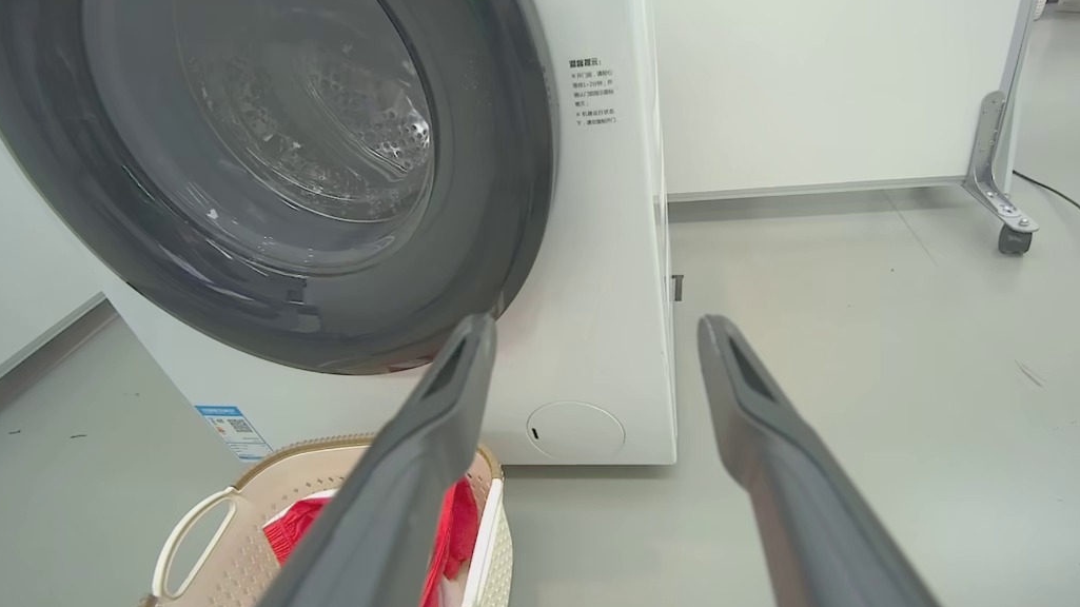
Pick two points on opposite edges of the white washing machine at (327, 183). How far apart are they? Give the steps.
Real size ≈ 54.4 cm
Edges: (34, 183), (662, 183)
Size in pixels = 662 - 34 = 628 px
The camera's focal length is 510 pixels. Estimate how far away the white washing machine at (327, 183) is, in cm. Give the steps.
Distance = focal length × real size / size in pixels = 510 × 54.4 / 628 = 44.2 cm
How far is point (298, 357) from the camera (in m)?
0.509
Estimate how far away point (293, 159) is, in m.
0.471
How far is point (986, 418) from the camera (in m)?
0.625
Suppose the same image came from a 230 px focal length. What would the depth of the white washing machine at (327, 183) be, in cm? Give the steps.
Distance = focal length × real size / size in pixels = 230 × 54.4 / 628 = 19.9 cm
